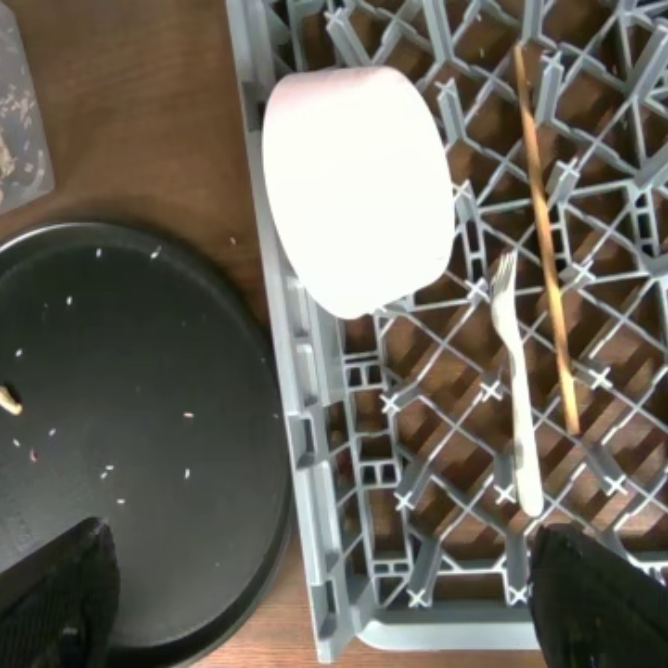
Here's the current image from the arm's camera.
1. Compute the distance between the fingertips and the fork at pixel column 529, row 494.
0.305 meters
2. Is the round tray at pixel column 93, row 318 positioned less than 0.7 meters from the arm's fingertips?
Yes
3. The chopstick at pixel column 518, row 52, relative to the gripper: left side or right side?
Right
4. What's the along-axis gap between the gripper tips and the chopstick at pixel column 518, row 52?
0.342 meters
